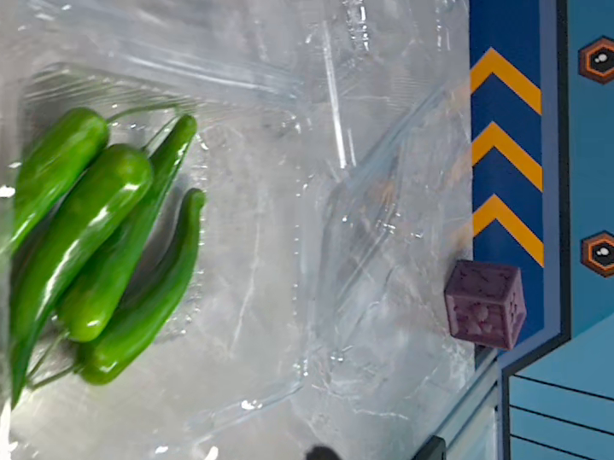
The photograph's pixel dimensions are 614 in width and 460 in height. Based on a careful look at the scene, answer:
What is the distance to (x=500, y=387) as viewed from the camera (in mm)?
821

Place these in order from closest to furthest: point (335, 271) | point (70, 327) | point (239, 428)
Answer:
point (70, 327) → point (239, 428) → point (335, 271)

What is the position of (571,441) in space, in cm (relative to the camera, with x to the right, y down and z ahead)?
(28.3, 22.0, 79.7)

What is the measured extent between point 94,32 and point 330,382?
0.294 meters

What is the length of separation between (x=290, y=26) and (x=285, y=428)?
23.7 cm

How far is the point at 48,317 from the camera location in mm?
202

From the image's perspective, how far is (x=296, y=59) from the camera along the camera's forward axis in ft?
1.206

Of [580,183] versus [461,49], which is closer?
[461,49]

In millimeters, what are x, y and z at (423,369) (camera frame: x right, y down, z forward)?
(96, 116, 596)

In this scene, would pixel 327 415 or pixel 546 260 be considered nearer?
pixel 327 415

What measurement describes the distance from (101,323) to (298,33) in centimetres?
22.8

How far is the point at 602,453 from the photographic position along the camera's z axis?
785 millimetres

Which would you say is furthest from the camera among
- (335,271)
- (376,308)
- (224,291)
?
(376,308)

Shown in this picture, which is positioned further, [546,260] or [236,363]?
[546,260]

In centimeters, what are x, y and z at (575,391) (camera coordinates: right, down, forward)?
(28.6, 16.4, 78.4)

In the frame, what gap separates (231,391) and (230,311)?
4.2 centimetres

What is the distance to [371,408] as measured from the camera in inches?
19.78

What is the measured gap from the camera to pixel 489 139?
772mm

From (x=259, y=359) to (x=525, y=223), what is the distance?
50.5 centimetres

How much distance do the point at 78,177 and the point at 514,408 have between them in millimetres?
722

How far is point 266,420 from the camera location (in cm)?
36.8

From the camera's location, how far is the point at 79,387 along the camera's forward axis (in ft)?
0.778

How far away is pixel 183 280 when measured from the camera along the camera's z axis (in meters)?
0.261
